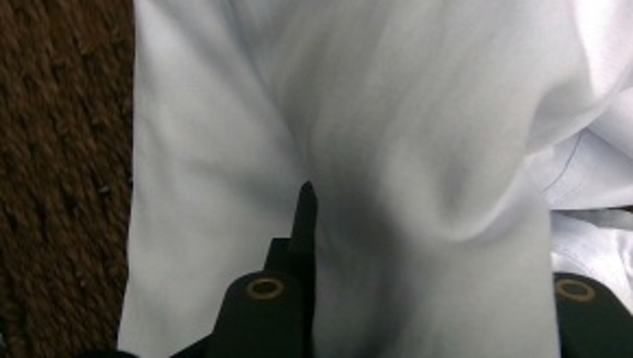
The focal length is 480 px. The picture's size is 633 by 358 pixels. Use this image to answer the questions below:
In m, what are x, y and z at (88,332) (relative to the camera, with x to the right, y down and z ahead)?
(-0.075, 0.051, 0.161)

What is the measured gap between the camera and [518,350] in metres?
0.057

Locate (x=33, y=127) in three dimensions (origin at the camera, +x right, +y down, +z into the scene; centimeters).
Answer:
(-9.7, -1.8, 16.9)

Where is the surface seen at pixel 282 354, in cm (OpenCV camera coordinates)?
(-0.4, 2.3, 6.3)

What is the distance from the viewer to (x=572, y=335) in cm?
6.3

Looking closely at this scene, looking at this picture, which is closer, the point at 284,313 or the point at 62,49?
the point at 284,313

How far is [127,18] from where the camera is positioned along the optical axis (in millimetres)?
176

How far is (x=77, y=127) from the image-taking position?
6.68 inches

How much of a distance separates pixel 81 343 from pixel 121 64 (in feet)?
0.315

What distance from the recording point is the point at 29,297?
0.530 ft

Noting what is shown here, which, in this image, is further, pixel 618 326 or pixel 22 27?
pixel 22 27

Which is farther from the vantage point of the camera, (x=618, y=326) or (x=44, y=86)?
(x=44, y=86)

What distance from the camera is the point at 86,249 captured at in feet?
0.538

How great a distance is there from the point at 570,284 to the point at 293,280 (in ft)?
0.151

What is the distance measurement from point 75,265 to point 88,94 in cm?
5.9

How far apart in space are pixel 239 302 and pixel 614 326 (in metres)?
0.056

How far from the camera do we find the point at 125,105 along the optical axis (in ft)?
0.561

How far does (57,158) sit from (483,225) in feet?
0.507

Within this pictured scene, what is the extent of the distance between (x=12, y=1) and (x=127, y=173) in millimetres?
76

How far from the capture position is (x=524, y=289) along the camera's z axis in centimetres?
5.9

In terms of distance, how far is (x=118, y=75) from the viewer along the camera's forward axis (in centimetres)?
17.2
